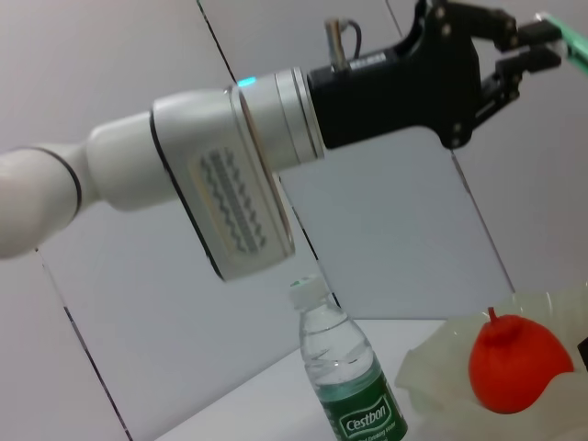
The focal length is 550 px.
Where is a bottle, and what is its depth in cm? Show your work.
Pixel: (354, 387)
Opposite edges: (309, 378), (372, 350)
Size in the image = sqrt((372 - 309)**2 + (378 - 350)**2) = 69 px
Physical size ~ 5.8 cm
Depth = focal length * physical size / size in the image = 550 * 5.8 / 69 = 46.2 cm
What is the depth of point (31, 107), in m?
0.824
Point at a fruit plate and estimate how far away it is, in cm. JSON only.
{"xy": [432, 368], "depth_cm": 53.6}
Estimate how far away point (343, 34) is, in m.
0.721
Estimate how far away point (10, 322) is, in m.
0.788
